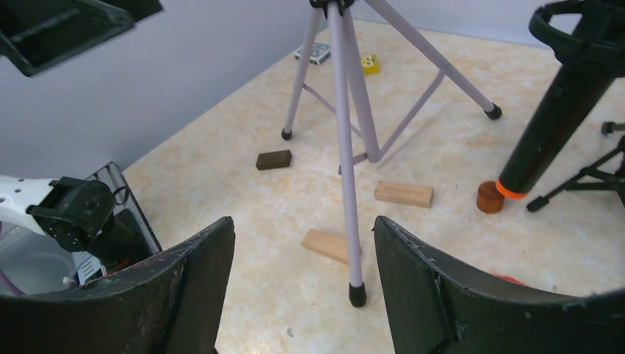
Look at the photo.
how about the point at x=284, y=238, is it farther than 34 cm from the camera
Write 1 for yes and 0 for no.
1
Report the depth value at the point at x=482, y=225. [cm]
38.0
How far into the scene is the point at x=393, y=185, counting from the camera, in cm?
44.2
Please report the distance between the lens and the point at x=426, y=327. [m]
0.085
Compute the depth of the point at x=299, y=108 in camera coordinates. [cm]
66.1
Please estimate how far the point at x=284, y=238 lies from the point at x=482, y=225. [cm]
25.8
